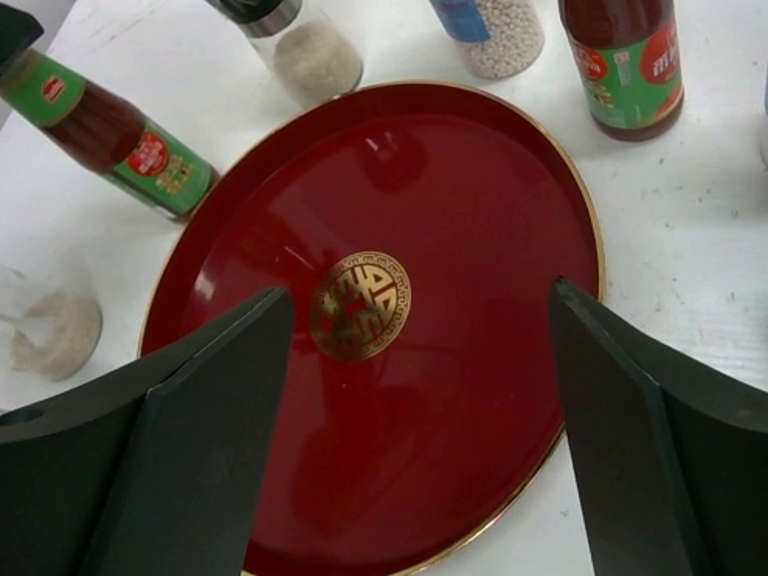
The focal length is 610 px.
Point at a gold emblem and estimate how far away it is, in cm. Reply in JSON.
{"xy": [362, 300], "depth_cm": 37.4}
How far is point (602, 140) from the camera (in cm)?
36.3
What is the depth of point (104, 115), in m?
0.384
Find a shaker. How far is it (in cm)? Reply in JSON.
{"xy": [3, 319], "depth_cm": 39.3}
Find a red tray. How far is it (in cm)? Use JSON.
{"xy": [416, 213], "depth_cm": 38.7}
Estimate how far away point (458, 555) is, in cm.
29.0
